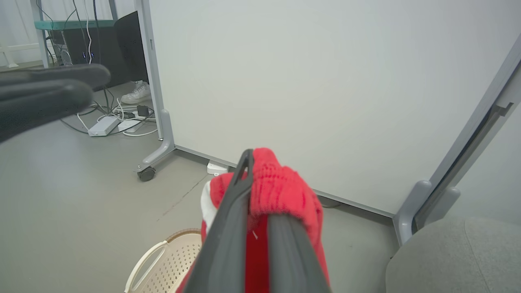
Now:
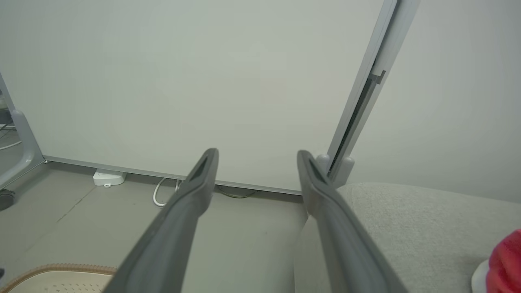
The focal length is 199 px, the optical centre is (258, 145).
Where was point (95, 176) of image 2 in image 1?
[208, 166]
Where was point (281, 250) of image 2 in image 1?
[365, 267]
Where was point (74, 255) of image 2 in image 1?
[195, 225]
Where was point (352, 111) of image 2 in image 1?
[466, 141]
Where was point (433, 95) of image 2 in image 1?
out of view
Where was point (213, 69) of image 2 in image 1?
[327, 90]
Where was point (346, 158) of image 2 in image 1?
[451, 188]
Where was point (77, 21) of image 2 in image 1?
[224, 49]
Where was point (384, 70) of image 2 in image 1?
[511, 102]
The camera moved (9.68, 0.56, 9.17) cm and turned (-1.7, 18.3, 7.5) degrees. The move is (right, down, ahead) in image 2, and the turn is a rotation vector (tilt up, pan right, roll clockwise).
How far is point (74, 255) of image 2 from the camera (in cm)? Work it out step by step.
Same point in image 1: (195, 225)
Lens distortion: too large to triangulate
Estimated depth ≈ 47.7 cm
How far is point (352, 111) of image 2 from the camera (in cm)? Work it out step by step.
Same point in image 1: (466, 141)
Lens distortion: too large to triangulate
Estimated depth ≈ 53.6 cm
